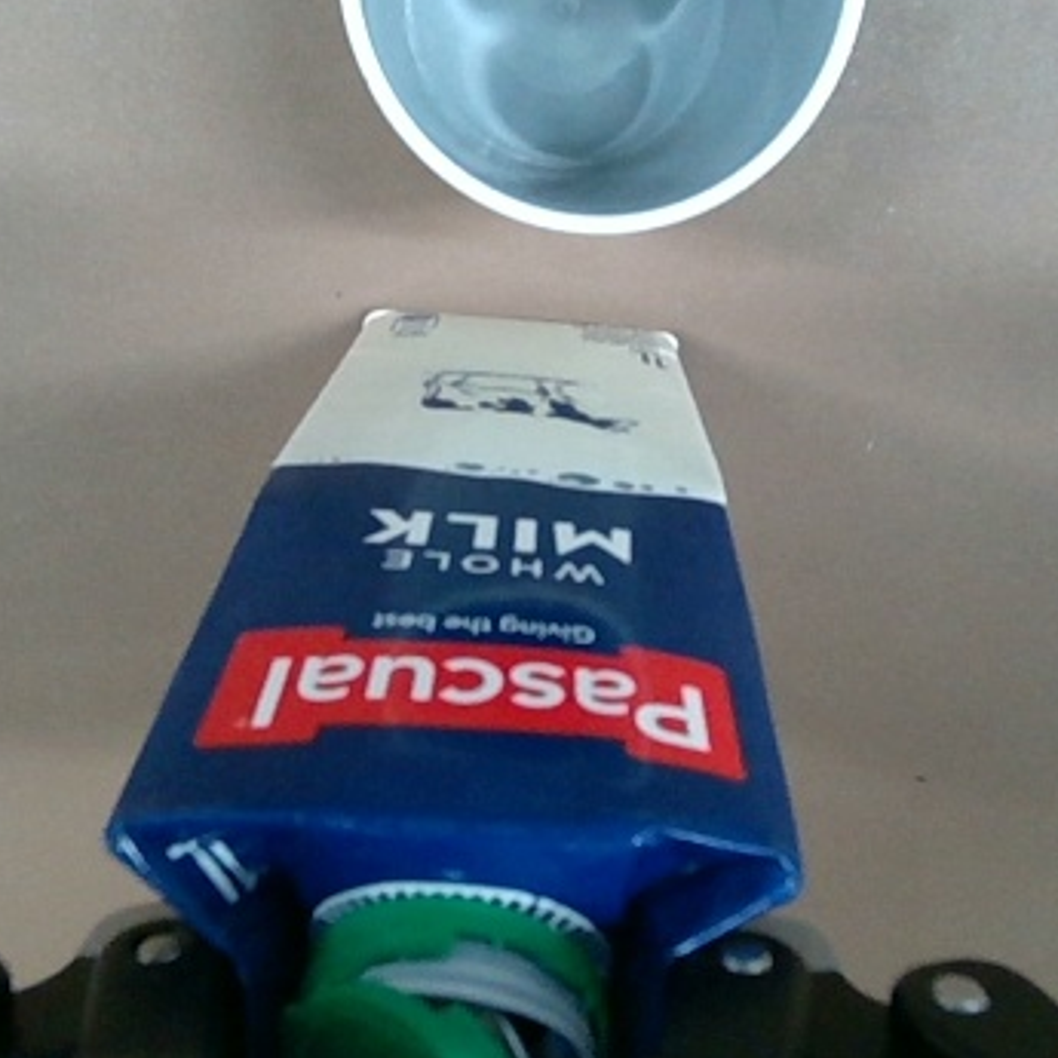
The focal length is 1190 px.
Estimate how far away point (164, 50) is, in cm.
26.8
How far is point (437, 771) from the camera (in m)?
0.118
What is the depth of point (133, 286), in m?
0.282
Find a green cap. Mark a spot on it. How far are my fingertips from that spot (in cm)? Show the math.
Where the fingertips would meet: at (474, 898), depth ≈ 16.4 cm
Green cap: at (440, 1031), depth ≈ 10.8 cm
Forward = object depth - fingertip depth = 10.8 - 16.4 = -5.6 cm
Right of the fingertips ≈ 0.0 cm
Down from the fingertips ≈ -0.9 cm
Distance = √(forward² + right² + down²) = √((-5.6)² + 0.0² + (-0.9)²) = 5.7 cm
